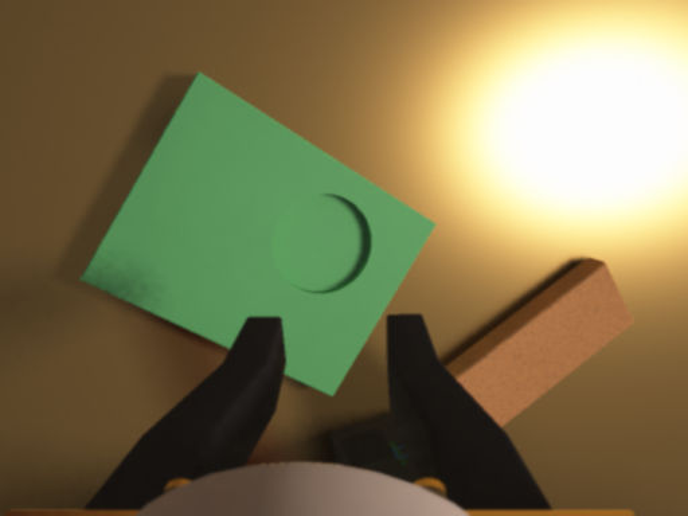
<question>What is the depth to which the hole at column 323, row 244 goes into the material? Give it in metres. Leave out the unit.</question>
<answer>0.004</answer>
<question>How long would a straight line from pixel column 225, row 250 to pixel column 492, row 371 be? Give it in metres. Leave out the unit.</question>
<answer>0.136</answer>
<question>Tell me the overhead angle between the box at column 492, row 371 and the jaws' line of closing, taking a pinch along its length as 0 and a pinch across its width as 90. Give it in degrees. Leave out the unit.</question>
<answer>31</answer>
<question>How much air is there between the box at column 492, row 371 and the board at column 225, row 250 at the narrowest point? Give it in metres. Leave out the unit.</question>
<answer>0.044</answer>
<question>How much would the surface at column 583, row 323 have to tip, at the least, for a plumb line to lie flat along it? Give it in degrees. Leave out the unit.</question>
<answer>90</answer>
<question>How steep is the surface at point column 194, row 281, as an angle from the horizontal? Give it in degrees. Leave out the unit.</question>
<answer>0</answer>
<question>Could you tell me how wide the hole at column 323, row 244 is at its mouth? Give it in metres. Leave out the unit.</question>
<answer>0.041</answer>
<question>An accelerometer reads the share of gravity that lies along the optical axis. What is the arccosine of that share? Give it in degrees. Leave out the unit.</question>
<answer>20</answer>
